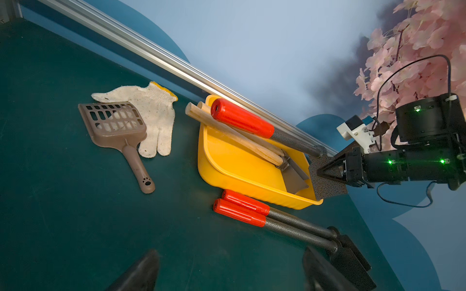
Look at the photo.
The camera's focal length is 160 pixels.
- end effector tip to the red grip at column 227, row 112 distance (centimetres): 20.6
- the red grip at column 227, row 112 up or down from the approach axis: up
